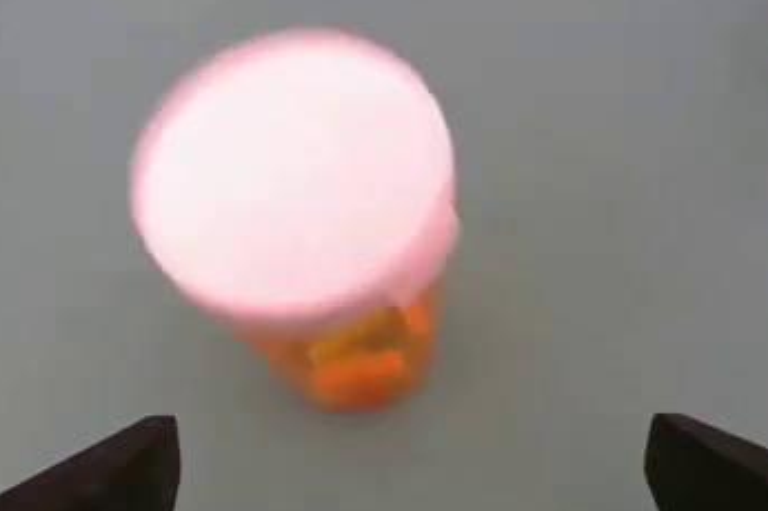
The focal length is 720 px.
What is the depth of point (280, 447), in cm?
15.3
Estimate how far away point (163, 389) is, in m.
0.161
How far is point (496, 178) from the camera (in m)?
0.168
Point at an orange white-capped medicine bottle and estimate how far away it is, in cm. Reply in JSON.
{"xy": [291, 161], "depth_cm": 10.1}
